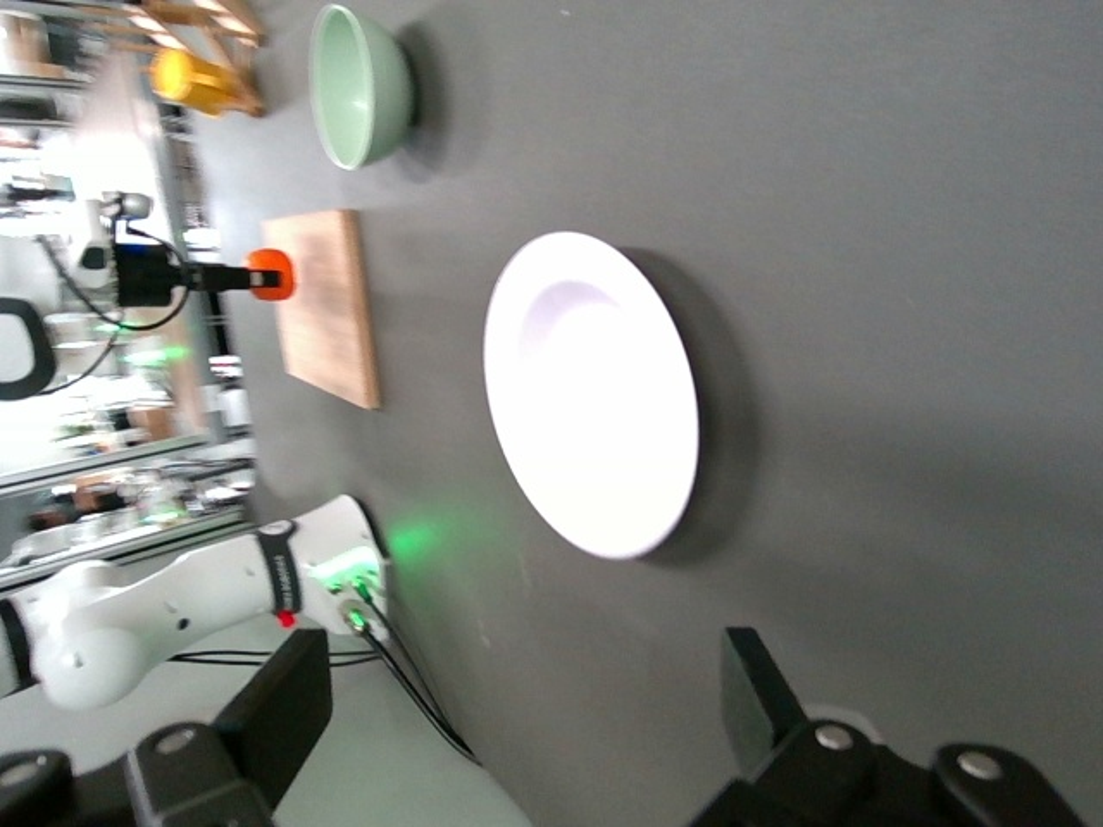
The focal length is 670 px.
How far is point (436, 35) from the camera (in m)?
0.553
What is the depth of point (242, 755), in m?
0.115
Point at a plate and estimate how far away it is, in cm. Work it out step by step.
Position in the image: (592, 395)
Opposite edges: (539, 237), (644, 553)
Apparent size = sqrt((644 - 539)^2 + (553 - 237)^2) = 333 px
Physical size ≈ 21.6 cm
Distance from the camera = focal length * physical size / apparent size = 670 * 21.6 / 333 = 43.5 cm
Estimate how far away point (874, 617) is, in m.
0.340
